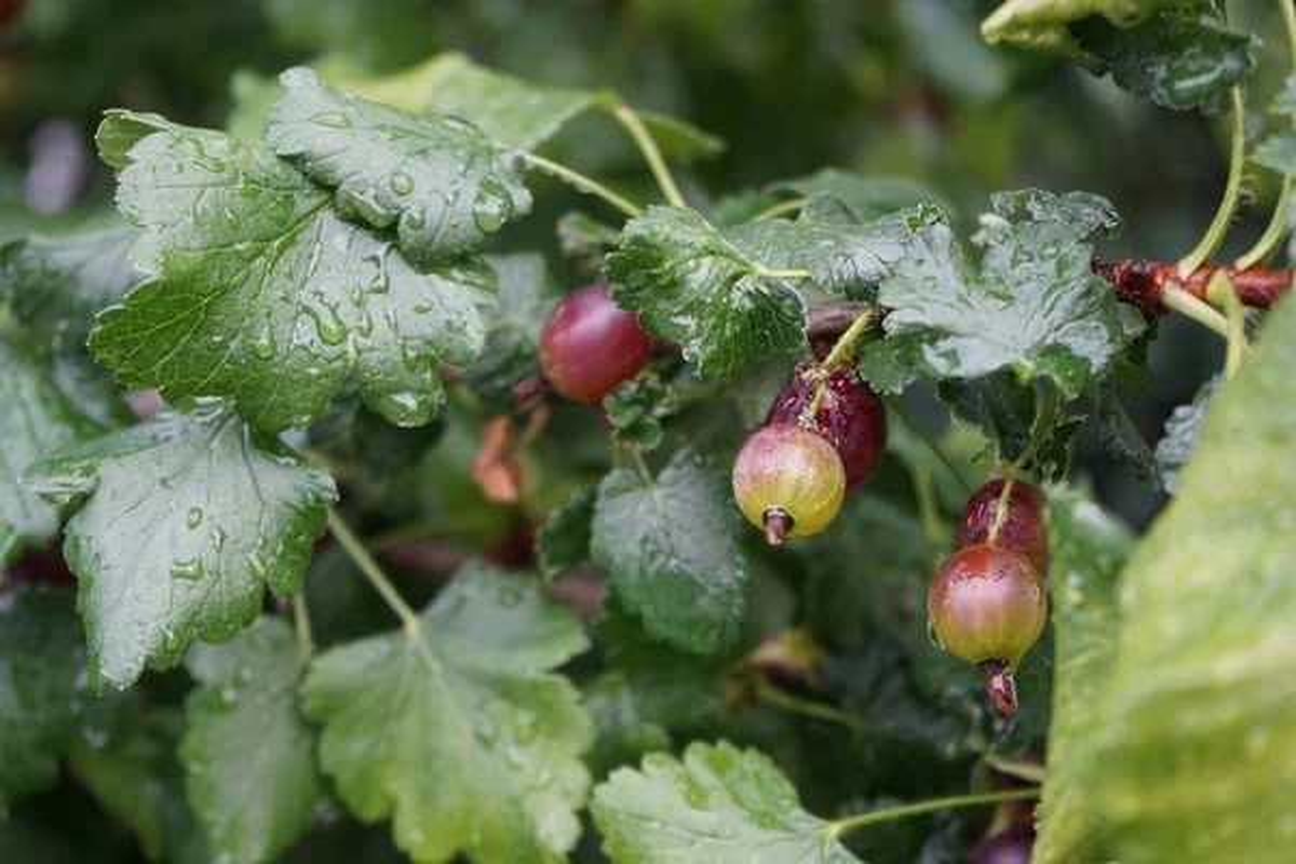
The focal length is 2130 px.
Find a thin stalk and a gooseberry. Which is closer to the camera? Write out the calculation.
Thin stalk: pixel (927, 808), depth ≈ 27.0 cm
Gooseberry: pixel (988, 614), depth ≈ 22.6 cm
Compare the depths: 22.6 < 27.0
Closer: gooseberry
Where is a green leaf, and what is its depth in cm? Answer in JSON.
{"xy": [273, 286], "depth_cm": 25.0}
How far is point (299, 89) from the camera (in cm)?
25.9
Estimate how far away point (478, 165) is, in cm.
26.0
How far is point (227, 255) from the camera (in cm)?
24.9
